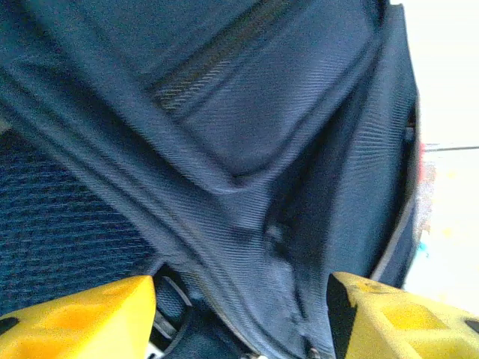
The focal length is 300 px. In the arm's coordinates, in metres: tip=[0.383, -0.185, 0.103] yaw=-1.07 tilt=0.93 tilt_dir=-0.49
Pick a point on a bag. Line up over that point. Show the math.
Bag: pixel (225, 142)
Spot straight below the gripper: (205, 278)
Offset right in the picture ~ 0.000 m
Offset up in the picture ~ 0.047 m
Picture right, in the arm's axes = (cos(yaw), sin(yaw)) = (cos(-1.07), sin(-1.07)) = (0.480, -0.877)
Picture up, in the arm's axes = (-sin(yaw), cos(yaw)) = (0.877, 0.480)
Move = offset right * picture right + offset up * picture up = 0.000 * (0.480, -0.877) + 0.047 * (0.877, 0.480) = (0.041, 0.023) m
Goal = tip + move = (0.383, -0.185) + (0.041, 0.023) = (0.424, -0.162) m
Distance to move = sqrt(0.041**2 + 0.023**2) = 0.047 m
Lined up already (within 0.02 m)? 0.047 >= 0.02, so no
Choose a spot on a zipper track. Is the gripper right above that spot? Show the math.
Zipper track: pixel (172, 93)
Spot straight below the gripper: (205, 278)
Offset right in the picture ~ -0.018 m
Offset up in the picture ~ 0.061 m
Picture right, in the arm's axes = (cos(yaw), sin(yaw)) = (cos(-1.07), sin(-1.07)) = (0.480, -0.877)
Picture up, in the arm's axes = (-sin(yaw), cos(yaw)) = (0.877, 0.480)
Move = offset right * picture right + offset up * picture up = -0.018 * (0.480, -0.877) + 0.061 * (0.877, 0.480) = (0.045, 0.045) m
Goal = tip + move = (0.383, -0.185) + (0.045, 0.045) = (0.428, -0.140) m
Distance to move = sqrt(0.045**2 + 0.045**2) = 0.064 m
Lined up (within 0.02 m)? 0.064 >= 0.02, so no
